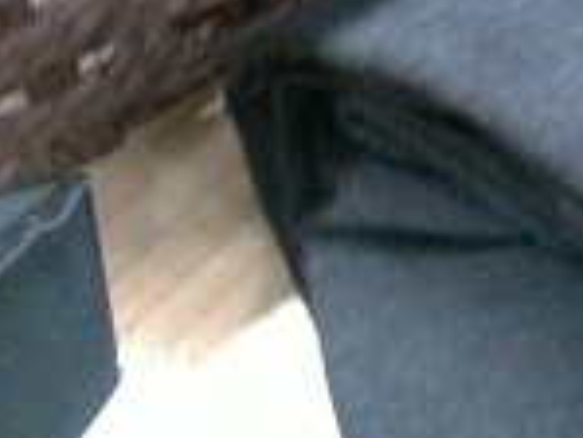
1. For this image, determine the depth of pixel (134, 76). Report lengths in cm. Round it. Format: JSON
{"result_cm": 12}
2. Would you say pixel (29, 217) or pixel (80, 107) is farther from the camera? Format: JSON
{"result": "pixel (80, 107)"}
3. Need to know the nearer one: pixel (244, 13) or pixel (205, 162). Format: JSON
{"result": "pixel (244, 13)"}
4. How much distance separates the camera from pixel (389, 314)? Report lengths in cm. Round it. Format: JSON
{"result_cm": 10}
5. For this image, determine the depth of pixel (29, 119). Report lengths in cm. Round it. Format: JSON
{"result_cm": 12}
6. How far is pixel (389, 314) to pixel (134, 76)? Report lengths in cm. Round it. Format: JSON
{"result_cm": 5}
